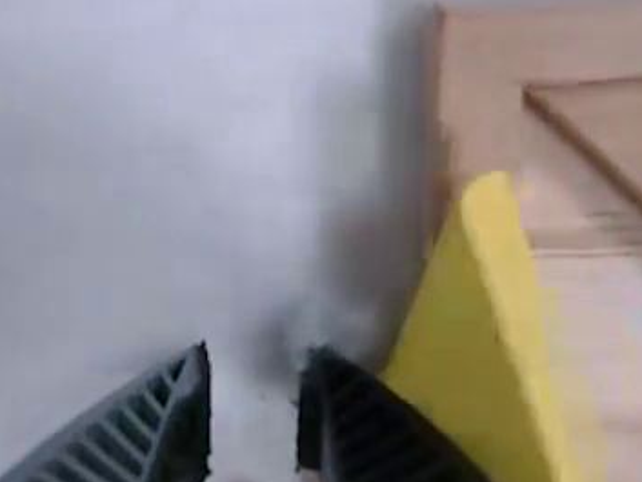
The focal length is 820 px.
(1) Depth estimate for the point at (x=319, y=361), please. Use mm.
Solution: It's about 117 millimetres away.
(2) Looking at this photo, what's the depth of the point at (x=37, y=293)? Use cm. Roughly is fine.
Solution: 11 centimetres from the camera.
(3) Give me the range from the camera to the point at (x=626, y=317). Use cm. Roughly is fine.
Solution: I'd estimate 12 centimetres.
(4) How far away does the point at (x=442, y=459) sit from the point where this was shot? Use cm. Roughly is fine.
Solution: About 10 centimetres.
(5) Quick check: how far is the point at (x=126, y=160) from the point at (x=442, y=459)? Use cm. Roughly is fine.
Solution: 5 centimetres
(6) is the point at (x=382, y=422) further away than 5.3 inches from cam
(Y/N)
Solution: N
